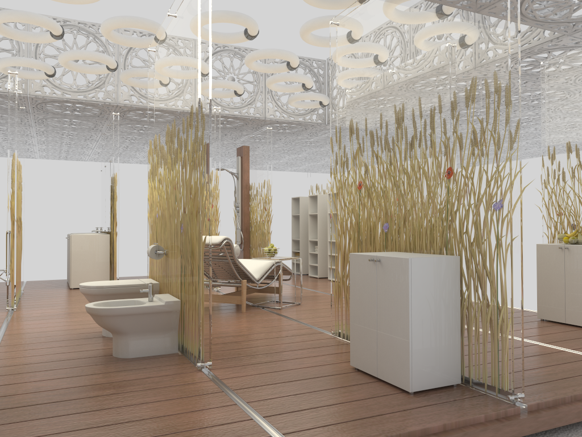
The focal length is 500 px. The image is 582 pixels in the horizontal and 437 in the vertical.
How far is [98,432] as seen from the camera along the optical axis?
220 cm

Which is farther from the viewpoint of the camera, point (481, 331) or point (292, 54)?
point (292, 54)

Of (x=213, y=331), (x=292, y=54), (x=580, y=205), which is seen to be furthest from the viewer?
(x=292, y=54)

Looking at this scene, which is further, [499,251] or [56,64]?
[56,64]

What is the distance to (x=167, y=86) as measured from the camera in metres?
3.99

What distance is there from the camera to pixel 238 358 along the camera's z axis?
3.43 metres

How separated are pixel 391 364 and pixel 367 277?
52 centimetres

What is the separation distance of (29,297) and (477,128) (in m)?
5.95

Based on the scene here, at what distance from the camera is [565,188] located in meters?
4.97

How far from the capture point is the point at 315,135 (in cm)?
1043

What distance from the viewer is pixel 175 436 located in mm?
2154

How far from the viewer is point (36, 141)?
1101cm

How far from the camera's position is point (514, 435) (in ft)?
7.90

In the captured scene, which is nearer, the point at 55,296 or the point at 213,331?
the point at 213,331

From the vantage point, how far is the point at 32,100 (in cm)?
753

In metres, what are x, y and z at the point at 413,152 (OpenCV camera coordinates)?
(0.78, -0.42, 3.21)

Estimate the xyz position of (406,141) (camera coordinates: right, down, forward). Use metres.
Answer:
(0.75, -0.50, 3.28)

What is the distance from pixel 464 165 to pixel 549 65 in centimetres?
312

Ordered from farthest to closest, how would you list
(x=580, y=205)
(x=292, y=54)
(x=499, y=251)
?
(x=292, y=54) > (x=580, y=205) > (x=499, y=251)

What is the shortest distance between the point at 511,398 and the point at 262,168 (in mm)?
6696

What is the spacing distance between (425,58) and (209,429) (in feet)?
7.97

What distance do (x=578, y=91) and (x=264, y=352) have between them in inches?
153

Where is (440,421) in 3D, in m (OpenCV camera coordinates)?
(0.68, 0.93, 2.31)
